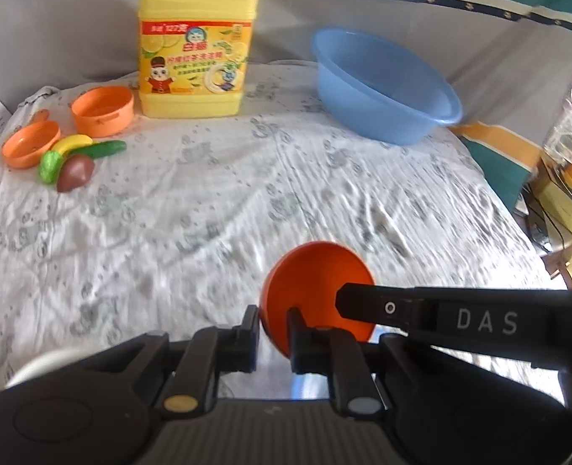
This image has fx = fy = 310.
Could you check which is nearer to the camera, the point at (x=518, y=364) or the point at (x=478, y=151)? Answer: The point at (x=518, y=364).
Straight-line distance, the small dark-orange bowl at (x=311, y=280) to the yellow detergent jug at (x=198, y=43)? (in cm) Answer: ~32.9 centimetres.
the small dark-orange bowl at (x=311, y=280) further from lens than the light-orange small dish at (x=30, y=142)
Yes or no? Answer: No.
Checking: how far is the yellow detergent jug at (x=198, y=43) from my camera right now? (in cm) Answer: ~32.6 centimetres.
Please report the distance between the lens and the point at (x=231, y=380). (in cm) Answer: ~21.8 centimetres.
